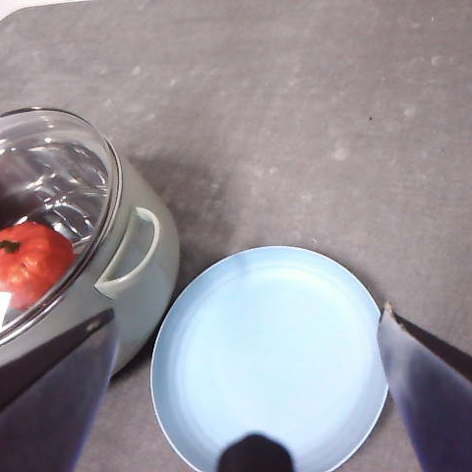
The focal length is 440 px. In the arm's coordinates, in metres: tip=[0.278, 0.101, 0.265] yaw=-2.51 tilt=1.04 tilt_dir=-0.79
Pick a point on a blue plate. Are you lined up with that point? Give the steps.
Blue plate: pixel (265, 349)
Going straight down, the gripper lands at: (326, 469)
Error right in the image ≈ -0.043 m
Error up in the image ≈ 0.093 m
Image right, in the arm's axes = (cos(yaw), sin(yaw)) = (cos(-2.51), sin(-2.51)) = (-0.807, -0.590)
Image up, in the arm's axes = (-sin(yaw), cos(yaw)) = (0.590, -0.807)
Move = error right × image right + error up × image up = -0.043 × (-0.807, -0.590) + 0.093 × (0.590, -0.807) = (0.090, -0.050) m
Goal = tip + move = (0.278, 0.101) + (0.090, -0.050) = (0.368, 0.051) m
Length of the move = √(0.090² + (-0.050)²) = 0.103 m
Lined up (within 0.02 m)? 0.103 ≥ 0.02, so no
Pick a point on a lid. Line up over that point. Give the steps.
Lid: pixel (23, 184)
Going straight down, the gripper lands at: (326, 469)
Error right in the image ≈ -0.270 m
Error up in the image ≈ 0.249 m
Image right, in the arm's axes = (cos(yaw), sin(yaw)) = (cos(-2.51), sin(-2.51)) = (-0.807, -0.590)
Image up, in the arm's axes = (-sin(yaw), cos(yaw)) = (0.590, -0.807)
Move = error right × image right + error up × image up = -0.270 × (-0.807, -0.590) + 0.249 × (0.590, -0.807) = (0.365, -0.042) m
Goal = tip + move = (0.278, 0.101) + (0.365, -0.042) = (0.643, 0.059) m
Length of the move = √(0.365² + (-0.042)²) = 0.367 m
Already lined up (within 0.02 m)? 0.367 ≥ 0.02, so no
